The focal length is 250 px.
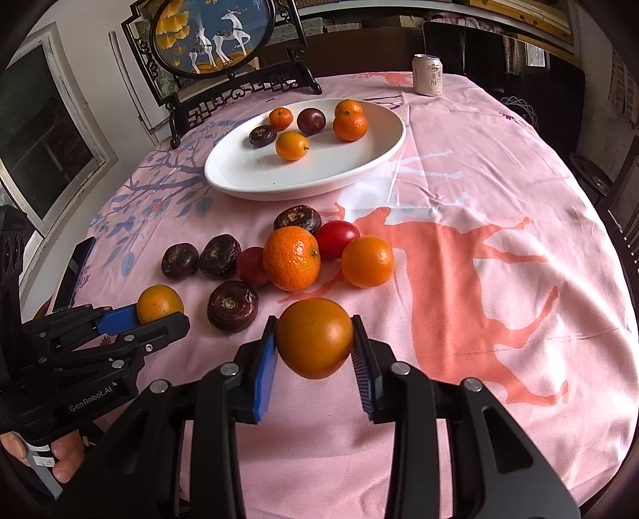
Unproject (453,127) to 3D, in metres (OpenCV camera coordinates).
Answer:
(0.203, -0.198, 0.283)

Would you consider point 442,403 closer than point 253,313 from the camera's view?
Yes

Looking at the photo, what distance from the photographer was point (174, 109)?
0.47 metres

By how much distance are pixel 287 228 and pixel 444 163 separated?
0.653ft

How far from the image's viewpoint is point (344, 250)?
16.6 cm

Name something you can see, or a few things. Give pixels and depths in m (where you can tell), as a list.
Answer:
- framed deer screen (211, 36)
- drink can (428, 75): 0.347 m
- dark phone (76, 267)
- pink cloth (479, 279): 0.152 m

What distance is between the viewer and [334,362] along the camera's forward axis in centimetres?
9.7

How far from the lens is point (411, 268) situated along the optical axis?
0.571 feet

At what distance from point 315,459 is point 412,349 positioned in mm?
90

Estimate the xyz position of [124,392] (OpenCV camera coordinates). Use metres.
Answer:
(-0.089, 0.061, 0.075)

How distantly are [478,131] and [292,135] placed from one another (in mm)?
271

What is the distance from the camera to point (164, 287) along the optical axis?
0.15m

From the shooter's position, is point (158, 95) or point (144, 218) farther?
point (158, 95)

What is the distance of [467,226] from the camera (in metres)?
0.18

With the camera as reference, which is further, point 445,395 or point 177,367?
point 177,367

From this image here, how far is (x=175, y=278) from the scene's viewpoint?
0.20 metres

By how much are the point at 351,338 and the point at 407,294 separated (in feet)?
0.25

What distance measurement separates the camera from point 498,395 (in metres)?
0.10
